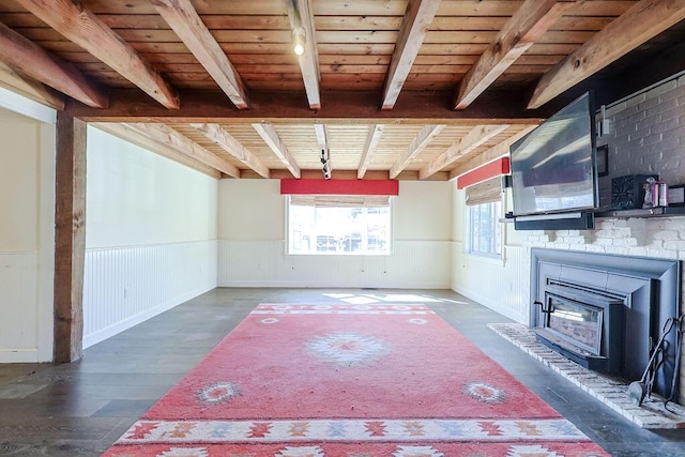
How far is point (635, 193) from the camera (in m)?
2.670
